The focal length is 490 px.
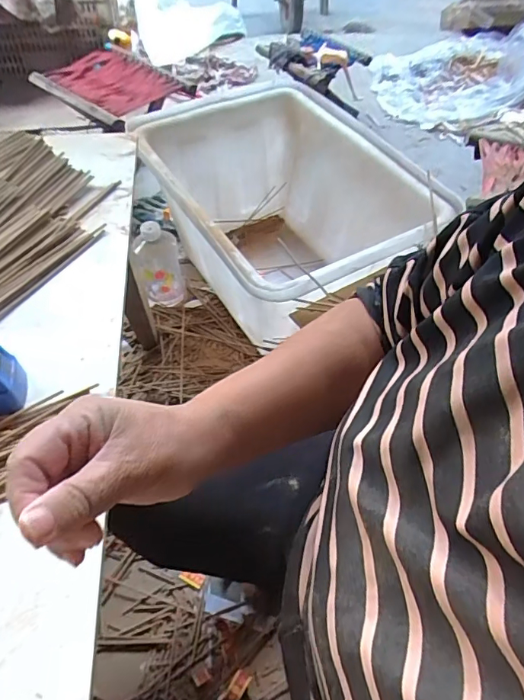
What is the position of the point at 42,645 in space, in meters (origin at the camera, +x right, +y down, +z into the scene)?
(-0.157, 0.210, 0.348)

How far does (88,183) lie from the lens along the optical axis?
2.192ft

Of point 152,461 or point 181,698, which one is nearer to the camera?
point 152,461

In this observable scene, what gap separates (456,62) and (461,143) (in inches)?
19.34

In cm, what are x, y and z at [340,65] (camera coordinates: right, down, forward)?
(23.6, -84.8, 145.8)

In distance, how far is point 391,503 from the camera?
221 mm

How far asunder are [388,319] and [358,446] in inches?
4.83

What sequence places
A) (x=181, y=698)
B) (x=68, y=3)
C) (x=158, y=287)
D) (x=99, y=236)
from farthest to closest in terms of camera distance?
(x=68, y=3), (x=158, y=287), (x=181, y=698), (x=99, y=236)

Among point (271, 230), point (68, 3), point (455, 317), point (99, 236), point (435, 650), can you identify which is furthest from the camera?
point (68, 3)

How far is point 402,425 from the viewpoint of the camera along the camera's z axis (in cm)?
22.9

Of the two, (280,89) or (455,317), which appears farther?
(280,89)

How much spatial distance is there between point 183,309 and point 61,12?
1220 mm

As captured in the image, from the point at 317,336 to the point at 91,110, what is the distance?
1.01 metres

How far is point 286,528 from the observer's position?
44.7 centimetres

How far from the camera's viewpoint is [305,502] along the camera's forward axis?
0.45m

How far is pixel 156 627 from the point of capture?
0.73 meters

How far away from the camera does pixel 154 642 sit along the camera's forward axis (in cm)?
72.1

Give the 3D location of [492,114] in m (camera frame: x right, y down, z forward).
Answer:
(0.765, -0.780, 1.619)

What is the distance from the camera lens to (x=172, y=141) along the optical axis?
103.8cm

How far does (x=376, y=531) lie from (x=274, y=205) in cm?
110.5

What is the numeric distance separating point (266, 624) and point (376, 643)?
60.8 cm

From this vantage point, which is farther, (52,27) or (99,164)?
(52,27)

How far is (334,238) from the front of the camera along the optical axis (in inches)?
44.51
